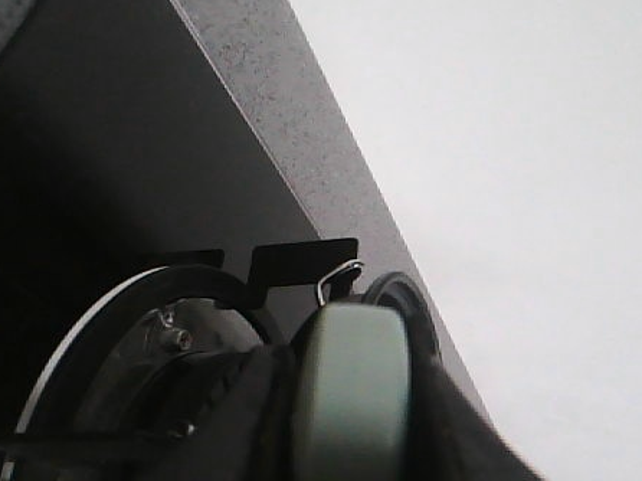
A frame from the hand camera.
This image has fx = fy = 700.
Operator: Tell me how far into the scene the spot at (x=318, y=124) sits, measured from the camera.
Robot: Approximately 42.9 centimetres.
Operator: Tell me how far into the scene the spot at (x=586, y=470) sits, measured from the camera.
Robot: Approximately 89.6 centimetres.
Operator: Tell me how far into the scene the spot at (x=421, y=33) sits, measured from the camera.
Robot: Approximately 40.0 centimetres.
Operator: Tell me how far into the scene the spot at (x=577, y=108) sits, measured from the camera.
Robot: Approximately 41.7 centimetres.
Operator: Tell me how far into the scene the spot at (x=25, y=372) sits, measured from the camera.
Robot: Approximately 21.3 centimetres.
